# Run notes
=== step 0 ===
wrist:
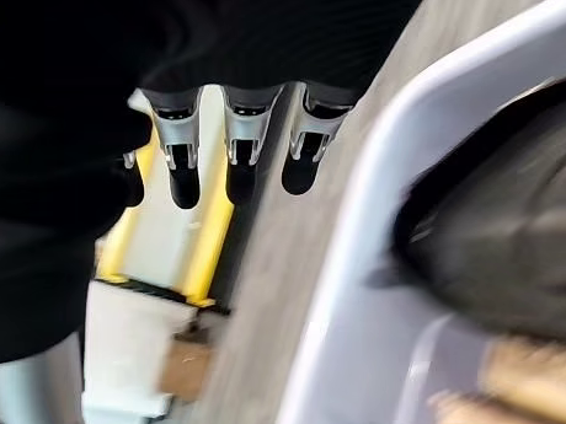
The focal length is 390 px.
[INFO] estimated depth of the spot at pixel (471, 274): 19.6 cm
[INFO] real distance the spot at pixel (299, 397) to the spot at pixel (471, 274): 13.3 cm
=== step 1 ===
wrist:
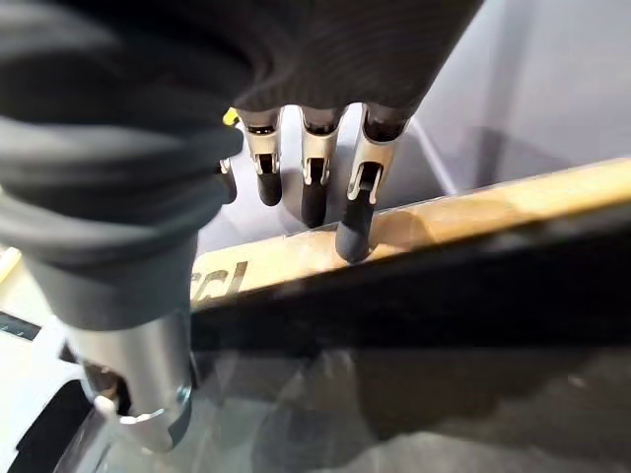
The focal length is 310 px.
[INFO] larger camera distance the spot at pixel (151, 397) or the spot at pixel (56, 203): the spot at pixel (151, 397)
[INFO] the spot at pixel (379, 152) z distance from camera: 11.1 cm
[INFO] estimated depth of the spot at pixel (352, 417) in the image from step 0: 26.1 cm
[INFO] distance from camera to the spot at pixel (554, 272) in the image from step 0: 16.3 cm
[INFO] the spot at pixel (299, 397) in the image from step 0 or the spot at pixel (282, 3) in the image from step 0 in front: the spot at pixel (282, 3) in the image from step 0
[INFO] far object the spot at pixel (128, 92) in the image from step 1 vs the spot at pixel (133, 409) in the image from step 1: the spot at pixel (133, 409) in the image from step 1
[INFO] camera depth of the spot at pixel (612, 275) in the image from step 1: 9.7 cm
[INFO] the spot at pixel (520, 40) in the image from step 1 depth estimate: 15.6 cm
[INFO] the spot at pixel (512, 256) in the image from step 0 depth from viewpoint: 17.7 cm
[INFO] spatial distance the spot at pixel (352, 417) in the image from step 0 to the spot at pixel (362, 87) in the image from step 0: 23.5 cm
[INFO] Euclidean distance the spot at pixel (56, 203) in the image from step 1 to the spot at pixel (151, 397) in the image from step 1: 5.3 cm
